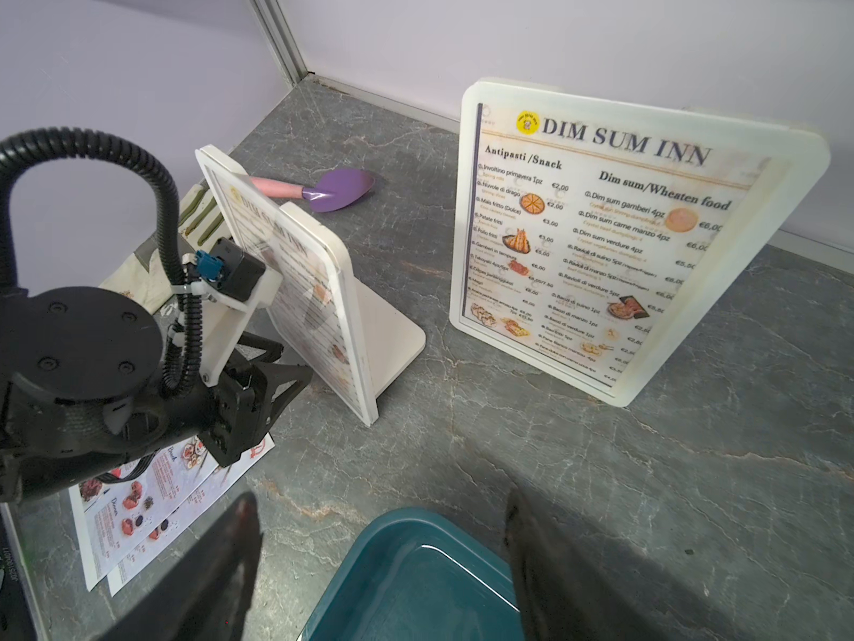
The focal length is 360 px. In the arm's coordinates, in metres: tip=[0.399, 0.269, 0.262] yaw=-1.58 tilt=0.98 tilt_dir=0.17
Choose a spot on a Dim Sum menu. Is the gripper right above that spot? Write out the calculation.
Dim Sum menu: at (603, 208)
Where the gripper would land: (450, 519)
Gap right in the image ≈ 0.112 m
Gap up in the image ≈ 0.151 m
Image right, in the arm's axes = (cos(yaw), sin(yaw)) = (cos(-1.58), sin(-1.58)) = (-0.009, -1.000)
Image up, in the arm's axes = (-sin(yaw), cos(yaw)) = (1.000, -0.009)
Move = gap right × image right + gap up × image up = 0.112 × (-0.009, -1.000) + 0.151 × (1.000, -0.009) = (0.150, -0.113) m
New position = tip + move = (0.399, 0.269) + (0.150, -0.113) = (0.549, 0.156) m
Length of the move = √(0.150² + (-0.113)²) = 0.188 m
Lined up (within 0.02 m)? 0.188 ≥ 0.02, so no
